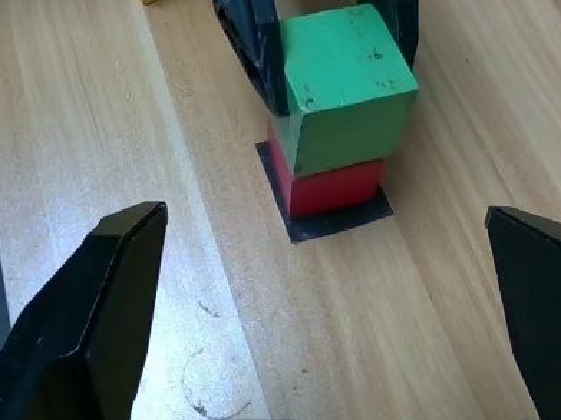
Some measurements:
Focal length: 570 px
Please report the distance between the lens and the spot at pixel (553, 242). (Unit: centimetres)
Roughly 10.1 centimetres from the viewpoint.
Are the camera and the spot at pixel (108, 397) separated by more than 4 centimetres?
yes
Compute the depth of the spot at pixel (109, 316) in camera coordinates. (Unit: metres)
It's 0.089 metres away.
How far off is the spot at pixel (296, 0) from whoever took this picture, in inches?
Around 12.4 inches.
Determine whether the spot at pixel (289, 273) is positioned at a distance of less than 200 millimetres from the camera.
no
